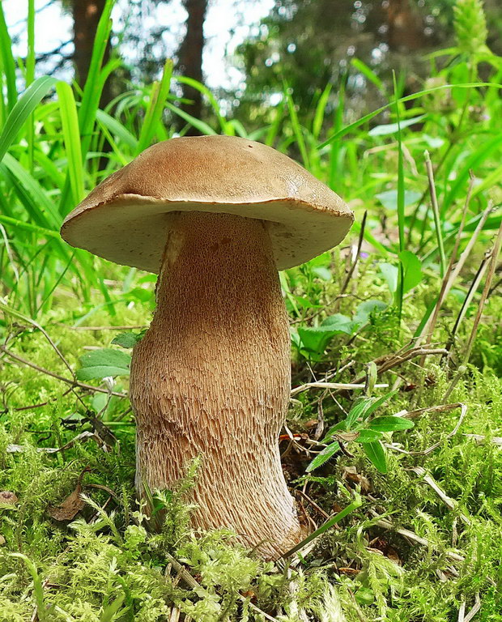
Input: length the brown mushroom cap located at (x=206, y=189) please
[centimetres] Just the number.
Output: 8.8
Input: I'm curious how long the cap underside located at (x=151, y=226) is. [centimetres] Just the number.
Output: 10.6
Input: Give the true size of the grass blade located at (x=399, y=205) along its longest axis. [centimetres] Just the number.
Output: 11.2
Input: what depth is the green leaf located at (x=402, y=100) at
[centimetres] Just the number.
Output: 28.4
Input: What is the true length of the mushroom located at (x=214, y=317), not its size in pixels (centimetres)? Just the number.
Output: 14.4
